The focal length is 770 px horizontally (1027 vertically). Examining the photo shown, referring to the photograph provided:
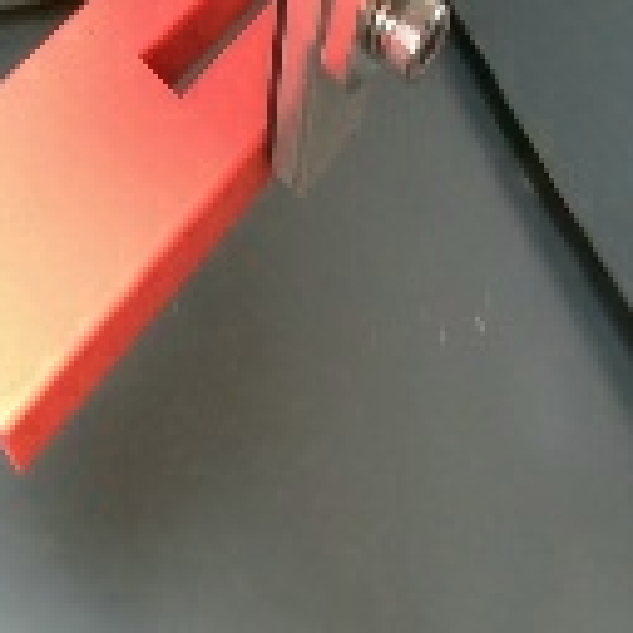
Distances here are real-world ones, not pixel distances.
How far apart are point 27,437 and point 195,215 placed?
0.04 meters

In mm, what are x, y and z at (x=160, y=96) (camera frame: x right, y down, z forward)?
(-27, -28, 130)

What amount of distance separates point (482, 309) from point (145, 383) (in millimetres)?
108

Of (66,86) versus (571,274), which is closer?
(66,86)

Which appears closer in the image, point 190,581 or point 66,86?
point 66,86

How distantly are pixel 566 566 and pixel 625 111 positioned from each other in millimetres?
111

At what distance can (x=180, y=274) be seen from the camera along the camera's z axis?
0.13 meters

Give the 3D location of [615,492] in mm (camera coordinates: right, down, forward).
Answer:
(84, 37, 242)

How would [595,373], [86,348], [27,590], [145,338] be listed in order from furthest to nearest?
1. [595,373]
2. [145,338]
3. [27,590]
4. [86,348]

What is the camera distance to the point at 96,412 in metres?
0.21

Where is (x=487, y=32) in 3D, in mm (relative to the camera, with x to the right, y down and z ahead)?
(62, -79, 290)

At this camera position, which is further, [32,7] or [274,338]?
[32,7]

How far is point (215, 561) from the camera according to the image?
0.674 ft

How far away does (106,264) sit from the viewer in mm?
117

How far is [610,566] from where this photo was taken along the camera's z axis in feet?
0.76

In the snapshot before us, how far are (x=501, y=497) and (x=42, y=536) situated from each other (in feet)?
0.41

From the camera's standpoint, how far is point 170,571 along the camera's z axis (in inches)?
7.94

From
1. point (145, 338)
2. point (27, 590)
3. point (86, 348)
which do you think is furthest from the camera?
point (145, 338)

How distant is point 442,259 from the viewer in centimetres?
26.2

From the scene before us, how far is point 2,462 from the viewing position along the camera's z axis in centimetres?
20.1

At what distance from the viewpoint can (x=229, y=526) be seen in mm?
210

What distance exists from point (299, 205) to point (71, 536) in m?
0.11

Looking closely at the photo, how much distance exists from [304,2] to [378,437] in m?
0.14
